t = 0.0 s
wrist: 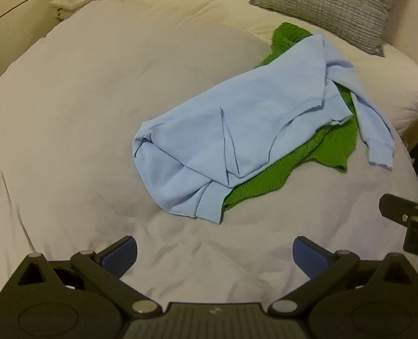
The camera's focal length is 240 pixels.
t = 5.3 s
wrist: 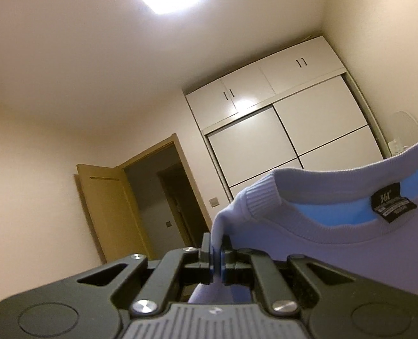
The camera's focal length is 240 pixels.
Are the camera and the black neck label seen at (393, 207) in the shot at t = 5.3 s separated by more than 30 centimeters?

nope

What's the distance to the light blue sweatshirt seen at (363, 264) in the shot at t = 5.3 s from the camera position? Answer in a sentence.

From where the picture was taken, the light blue sweatshirt seen at (363, 264) in the shot at t = 5.3 s is about 13.8 centimeters away.

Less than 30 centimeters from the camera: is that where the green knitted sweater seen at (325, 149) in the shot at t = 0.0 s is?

nope

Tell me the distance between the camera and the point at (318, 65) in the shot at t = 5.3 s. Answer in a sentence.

Relative to the camera, the point at (318, 65) in the shot at t = 5.3 s sits at a depth of 240.7 centimeters.

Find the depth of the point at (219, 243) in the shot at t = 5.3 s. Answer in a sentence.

The distance between the camera and the point at (219, 243) in the shot at t = 5.3 s comes out to 12.0 centimeters.

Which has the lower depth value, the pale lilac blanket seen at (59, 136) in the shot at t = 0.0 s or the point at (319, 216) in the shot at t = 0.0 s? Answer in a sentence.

In the comparison between the pale lilac blanket seen at (59, 136) in the shot at t = 0.0 s and the point at (319, 216) in the shot at t = 0.0 s, the closer to the camera is the point at (319, 216) in the shot at t = 0.0 s.

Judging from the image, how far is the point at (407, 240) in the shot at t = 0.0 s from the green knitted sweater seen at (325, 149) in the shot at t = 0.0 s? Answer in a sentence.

In the real scene, the point at (407, 240) in the shot at t = 0.0 s and the green knitted sweater seen at (325, 149) in the shot at t = 0.0 s are separated by 35.0 centimeters, point to point.

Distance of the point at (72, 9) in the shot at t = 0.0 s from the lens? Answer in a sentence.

The image puts the point at (72, 9) in the shot at t = 0.0 s at a depth of 95.4 centimeters.

